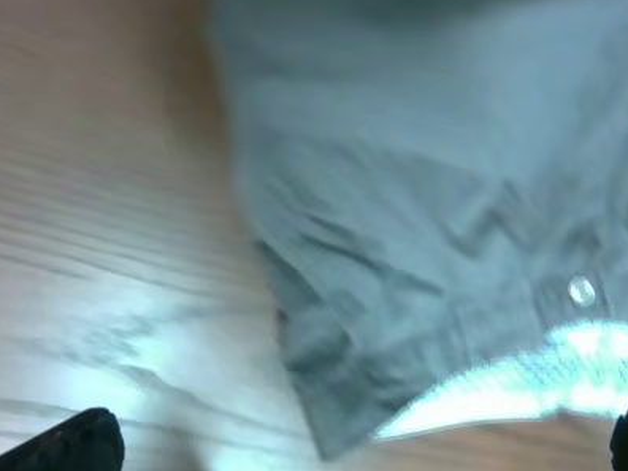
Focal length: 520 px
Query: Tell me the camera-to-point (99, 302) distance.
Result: about 280 mm
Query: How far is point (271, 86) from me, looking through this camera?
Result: about 283 mm
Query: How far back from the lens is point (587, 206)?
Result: about 333 mm
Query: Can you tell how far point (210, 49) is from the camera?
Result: about 274 mm
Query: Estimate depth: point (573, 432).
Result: about 358 mm
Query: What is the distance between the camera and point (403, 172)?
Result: about 304 mm
